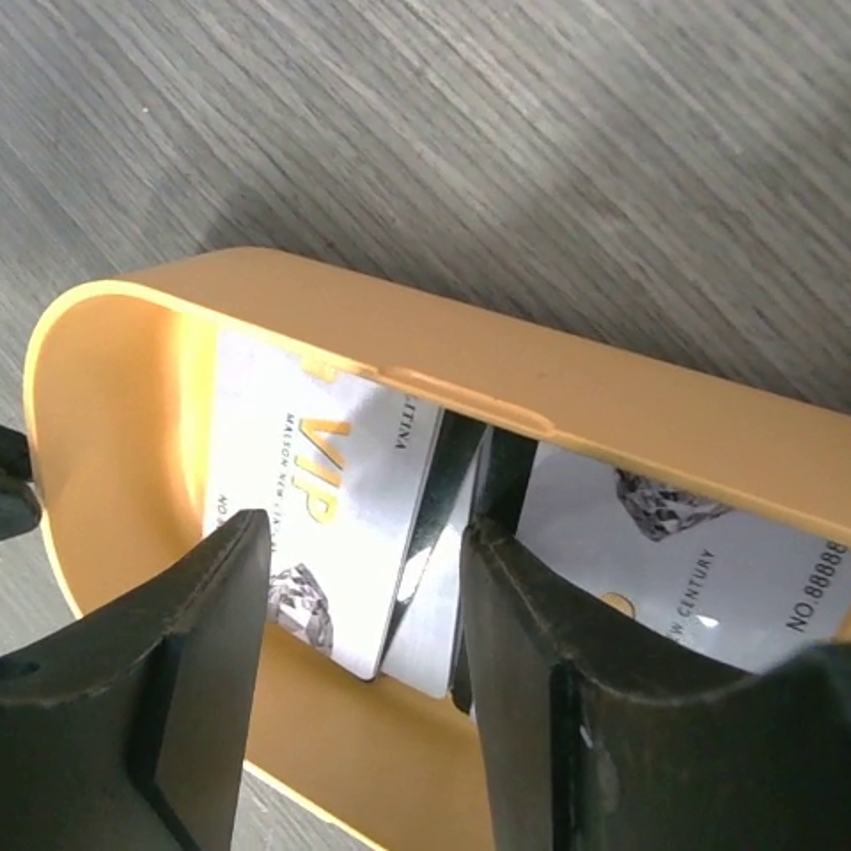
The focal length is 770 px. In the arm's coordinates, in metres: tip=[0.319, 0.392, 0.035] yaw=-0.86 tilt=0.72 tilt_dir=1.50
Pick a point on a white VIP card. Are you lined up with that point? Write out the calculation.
White VIP card: pixel (320, 447)
Spot straight below the gripper: (379, 512)
Gap right in the picture ≈ -0.014 m
Gap up in the picture ≈ 0.012 m
Picture right, in the arm's axes = (cos(yaw), sin(yaw)) = (cos(-0.86), sin(-0.86)) = (0.652, -0.758)
Picture up, in the arm's axes = (-sin(yaw), cos(yaw)) = (0.758, 0.652)
Move = gap right × picture right + gap up × picture up = -0.014 × (0.652, -0.758) + 0.012 × (0.758, 0.652) = (0.000, 0.018) m
Target = tip + move = (0.319, 0.392) + (0.000, 0.018) = (0.319, 0.410) m
Distance to move = √(0.000² + 0.018²) = 0.018 m
Lined up (within 0.02 m)? 0.018 < 0.02, so yes
